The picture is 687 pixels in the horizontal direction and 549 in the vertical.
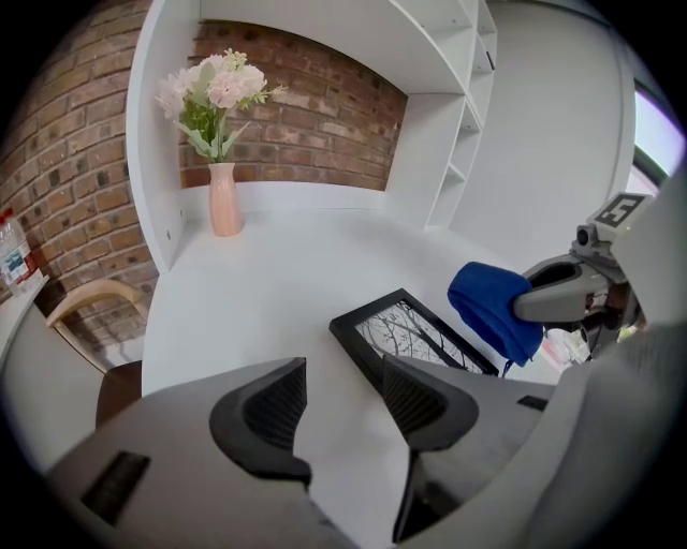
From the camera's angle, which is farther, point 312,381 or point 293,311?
point 293,311

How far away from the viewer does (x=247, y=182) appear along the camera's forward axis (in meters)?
0.35

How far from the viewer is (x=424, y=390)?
6.3 centimetres

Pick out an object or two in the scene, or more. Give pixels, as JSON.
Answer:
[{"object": "brick wall", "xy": [300, 117]}]

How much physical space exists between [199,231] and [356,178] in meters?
0.60

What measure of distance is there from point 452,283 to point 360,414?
0.16 metres

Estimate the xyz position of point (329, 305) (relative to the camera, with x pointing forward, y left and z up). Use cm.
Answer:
(17.9, 1.6, -3.5)

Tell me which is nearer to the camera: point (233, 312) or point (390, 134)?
point (233, 312)

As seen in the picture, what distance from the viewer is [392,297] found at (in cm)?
18.8

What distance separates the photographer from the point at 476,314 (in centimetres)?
13.6

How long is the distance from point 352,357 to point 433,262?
29.4cm

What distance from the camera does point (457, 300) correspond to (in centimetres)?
15.6

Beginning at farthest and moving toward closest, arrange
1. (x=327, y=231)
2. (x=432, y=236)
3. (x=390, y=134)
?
(x=390, y=134), (x=432, y=236), (x=327, y=231)

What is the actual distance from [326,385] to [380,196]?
0.70 meters

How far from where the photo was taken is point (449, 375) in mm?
66

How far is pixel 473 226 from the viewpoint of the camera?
2.012ft

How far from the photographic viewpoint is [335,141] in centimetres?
48.0

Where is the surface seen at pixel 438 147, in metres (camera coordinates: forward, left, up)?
(0.421, -0.323, 0.433)
